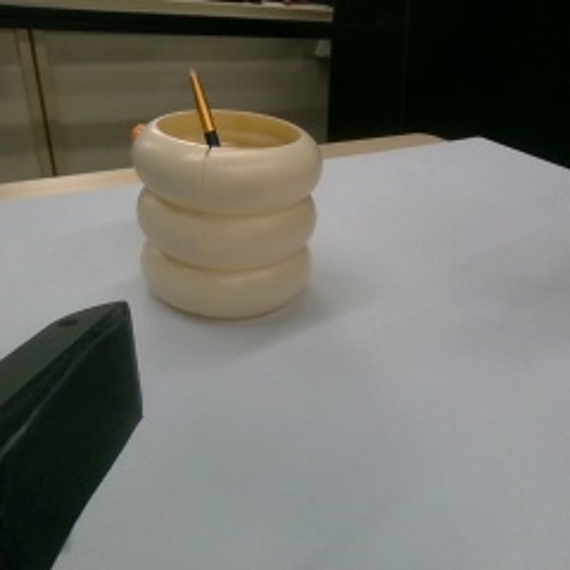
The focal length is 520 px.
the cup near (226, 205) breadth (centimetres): 10
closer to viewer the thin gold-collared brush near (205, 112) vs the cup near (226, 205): cup
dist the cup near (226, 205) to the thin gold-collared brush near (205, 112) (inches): 3
